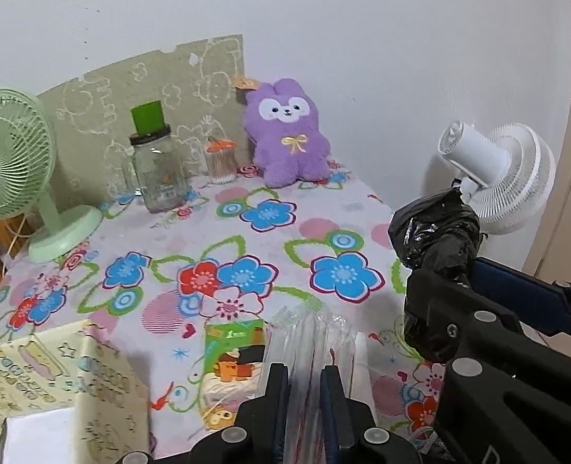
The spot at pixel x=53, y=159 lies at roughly 15.4 inches from the camera.
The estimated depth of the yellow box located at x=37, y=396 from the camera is 7.5 inches.
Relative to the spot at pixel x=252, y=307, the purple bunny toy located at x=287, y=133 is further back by 8.6 inches.
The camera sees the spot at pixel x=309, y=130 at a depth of 21.6 inches.
